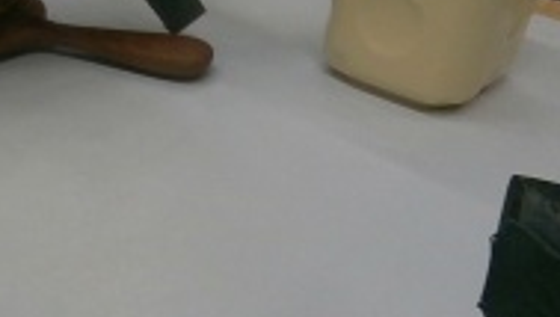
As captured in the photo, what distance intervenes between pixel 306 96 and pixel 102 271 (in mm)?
160

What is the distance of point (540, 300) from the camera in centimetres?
9.1

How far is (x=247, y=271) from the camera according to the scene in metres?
0.231

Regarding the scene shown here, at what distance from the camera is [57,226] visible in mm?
239

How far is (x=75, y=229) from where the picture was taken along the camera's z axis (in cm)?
23.9

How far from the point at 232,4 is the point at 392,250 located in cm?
24.6

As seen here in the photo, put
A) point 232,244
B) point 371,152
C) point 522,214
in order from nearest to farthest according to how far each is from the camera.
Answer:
point 522,214 → point 232,244 → point 371,152

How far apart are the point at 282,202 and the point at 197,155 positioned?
4.8 centimetres

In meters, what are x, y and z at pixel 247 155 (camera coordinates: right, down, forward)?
(-0.015, -0.001, 0.292)

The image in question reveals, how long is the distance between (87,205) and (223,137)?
7.7 cm

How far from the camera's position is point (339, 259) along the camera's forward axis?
0.242 metres

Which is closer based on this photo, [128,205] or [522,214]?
[522,214]

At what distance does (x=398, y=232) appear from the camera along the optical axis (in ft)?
0.849

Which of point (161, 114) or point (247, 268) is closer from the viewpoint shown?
point (247, 268)

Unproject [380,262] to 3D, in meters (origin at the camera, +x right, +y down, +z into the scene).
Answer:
(0.035, 0.038, 0.244)

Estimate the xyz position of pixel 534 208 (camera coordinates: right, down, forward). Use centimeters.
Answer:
(3.2, 0.7, 9.2)

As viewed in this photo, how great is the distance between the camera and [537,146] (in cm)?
32.1

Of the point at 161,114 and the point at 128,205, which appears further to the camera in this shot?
the point at 161,114

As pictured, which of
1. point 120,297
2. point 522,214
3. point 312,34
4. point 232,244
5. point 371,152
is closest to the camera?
point 522,214

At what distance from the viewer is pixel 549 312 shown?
89 millimetres

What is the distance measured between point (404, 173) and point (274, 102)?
0.257 ft

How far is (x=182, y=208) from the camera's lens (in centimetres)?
25.6
